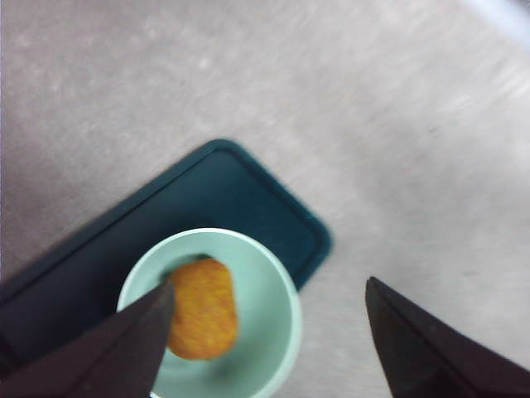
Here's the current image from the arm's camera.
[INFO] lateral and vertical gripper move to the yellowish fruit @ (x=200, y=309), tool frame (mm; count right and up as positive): [-51, -96]
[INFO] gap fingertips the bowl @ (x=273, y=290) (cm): 17.7
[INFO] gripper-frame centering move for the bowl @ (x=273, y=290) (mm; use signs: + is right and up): [1, -99]
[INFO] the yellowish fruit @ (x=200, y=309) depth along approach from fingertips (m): 0.118
